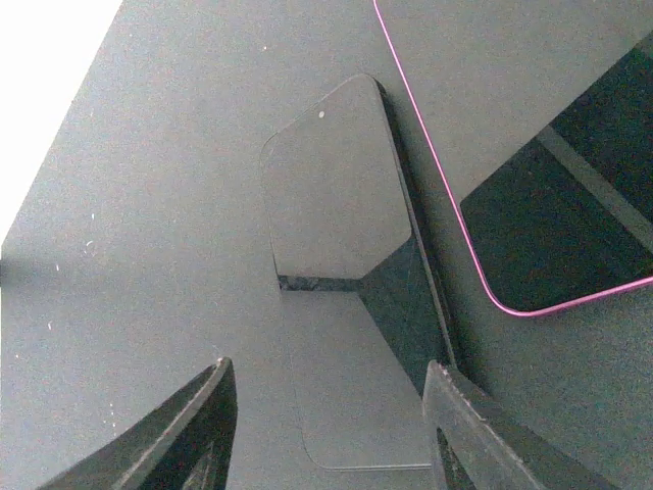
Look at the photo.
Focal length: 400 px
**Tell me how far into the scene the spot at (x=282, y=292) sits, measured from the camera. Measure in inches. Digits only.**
7.2

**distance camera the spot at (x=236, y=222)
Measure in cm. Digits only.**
21.5

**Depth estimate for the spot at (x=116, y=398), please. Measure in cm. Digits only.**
27.2

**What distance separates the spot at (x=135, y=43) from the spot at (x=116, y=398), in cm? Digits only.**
29.7

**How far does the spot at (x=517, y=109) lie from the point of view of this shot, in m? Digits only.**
0.122

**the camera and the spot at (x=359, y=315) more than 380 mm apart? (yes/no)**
No.

